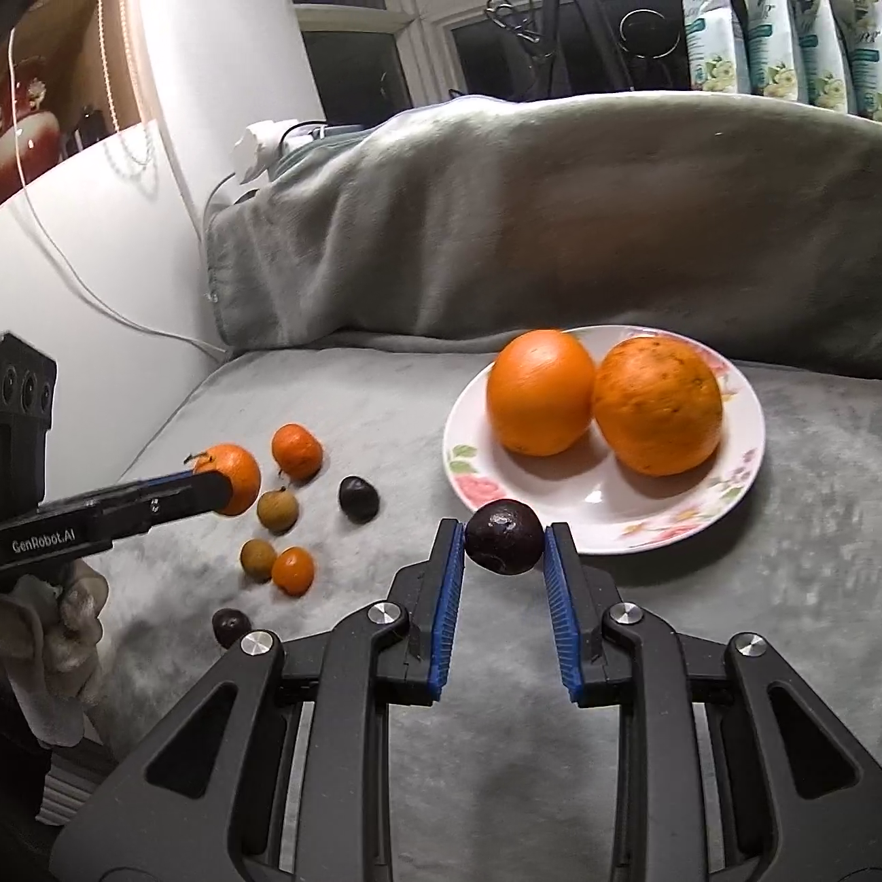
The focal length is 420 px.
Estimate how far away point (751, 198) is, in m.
0.202
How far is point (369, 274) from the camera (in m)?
0.354
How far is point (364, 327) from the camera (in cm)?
42.1
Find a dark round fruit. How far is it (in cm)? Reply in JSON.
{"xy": [503, 537], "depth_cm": 11.6}
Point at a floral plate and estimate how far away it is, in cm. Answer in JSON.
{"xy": [741, 488], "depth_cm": 16.6}
